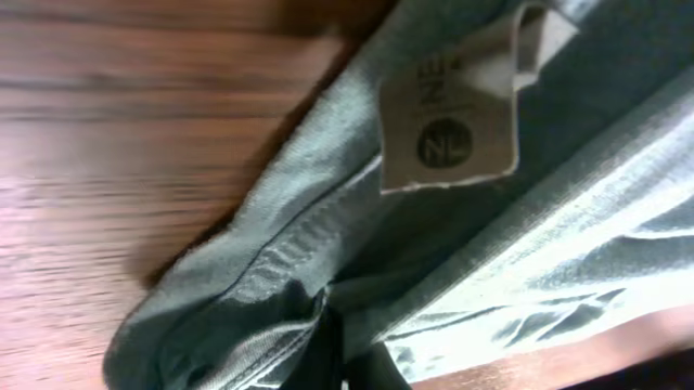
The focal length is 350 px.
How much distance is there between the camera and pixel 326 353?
66 millimetres
